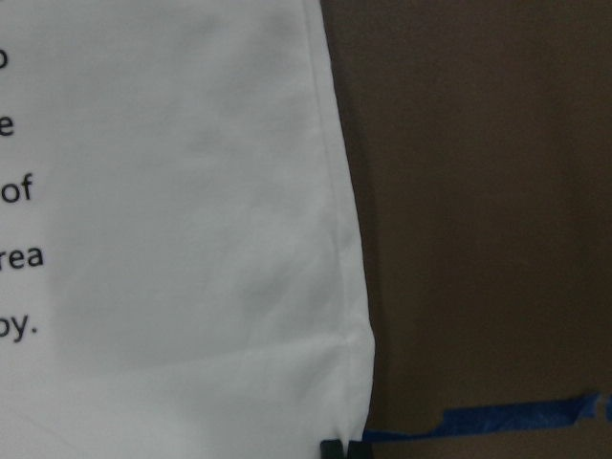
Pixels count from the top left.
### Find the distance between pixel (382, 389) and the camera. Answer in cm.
It's 15 centimetres away.

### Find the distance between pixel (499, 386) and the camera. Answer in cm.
It's 16 centimetres away.

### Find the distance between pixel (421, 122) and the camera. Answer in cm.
It's 15 centimetres away.

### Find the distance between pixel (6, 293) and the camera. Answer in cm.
It's 15 centimetres away.

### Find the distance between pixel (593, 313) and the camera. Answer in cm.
It's 16 centimetres away.

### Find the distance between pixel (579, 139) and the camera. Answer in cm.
It's 15 centimetres away.

